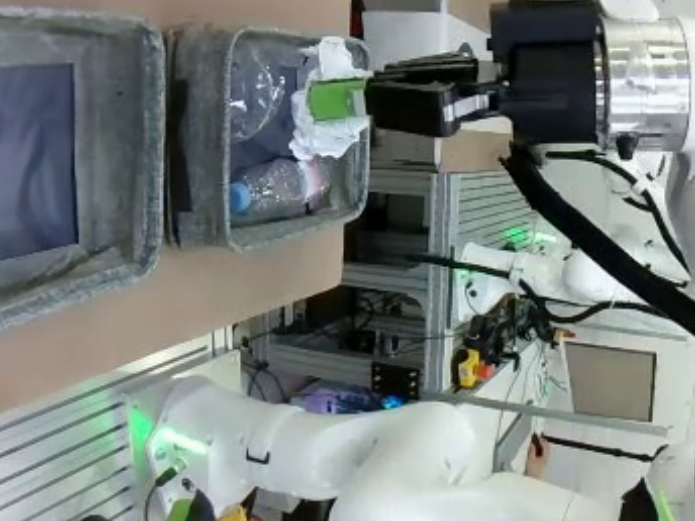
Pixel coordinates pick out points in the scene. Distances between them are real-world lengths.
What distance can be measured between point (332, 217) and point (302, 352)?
134.9 centimetres

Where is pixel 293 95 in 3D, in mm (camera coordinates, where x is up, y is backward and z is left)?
(204, -895, 67)

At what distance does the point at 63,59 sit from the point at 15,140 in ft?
0.27

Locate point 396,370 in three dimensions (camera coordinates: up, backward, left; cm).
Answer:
(-30.6, -202.9, -13.8)

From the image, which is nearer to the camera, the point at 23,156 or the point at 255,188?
the point at 23,156

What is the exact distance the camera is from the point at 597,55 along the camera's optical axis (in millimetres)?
390

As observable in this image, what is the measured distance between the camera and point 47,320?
608 millimetres

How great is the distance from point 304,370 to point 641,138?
1.85 metres

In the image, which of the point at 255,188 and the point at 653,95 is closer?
the point at 653,95

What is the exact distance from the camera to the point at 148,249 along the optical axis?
0.62 m

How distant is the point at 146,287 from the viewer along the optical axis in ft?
2.36

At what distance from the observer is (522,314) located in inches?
91.77

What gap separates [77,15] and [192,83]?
0.19 meters

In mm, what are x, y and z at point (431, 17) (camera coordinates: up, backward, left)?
(605, -1747, -202)

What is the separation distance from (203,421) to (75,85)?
1.599 ft

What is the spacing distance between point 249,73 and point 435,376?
1.37 m

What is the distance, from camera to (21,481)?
0.76 metres

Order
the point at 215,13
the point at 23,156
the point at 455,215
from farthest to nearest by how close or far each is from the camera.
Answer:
the point at 455,215
the point at 215,13
the point at 23,156

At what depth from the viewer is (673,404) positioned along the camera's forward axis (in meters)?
3.15

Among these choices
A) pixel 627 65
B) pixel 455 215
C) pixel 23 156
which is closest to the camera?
pixel 627 65

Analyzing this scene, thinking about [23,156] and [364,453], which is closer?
[23,156]

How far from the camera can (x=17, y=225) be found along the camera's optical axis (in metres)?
0.56

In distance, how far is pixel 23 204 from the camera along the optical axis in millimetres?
566
